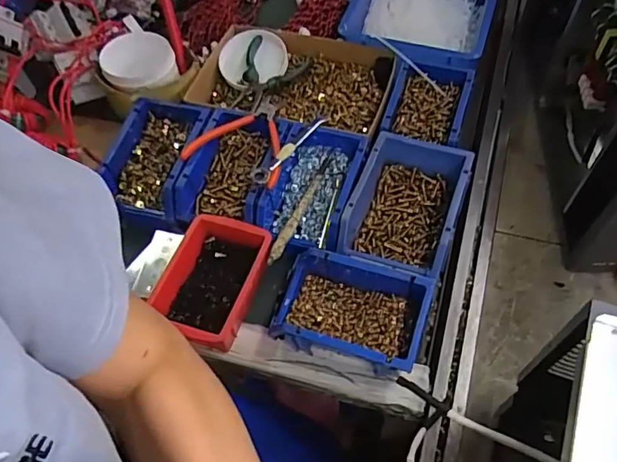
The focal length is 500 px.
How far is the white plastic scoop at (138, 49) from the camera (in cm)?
68.0
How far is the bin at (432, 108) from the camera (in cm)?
67.4
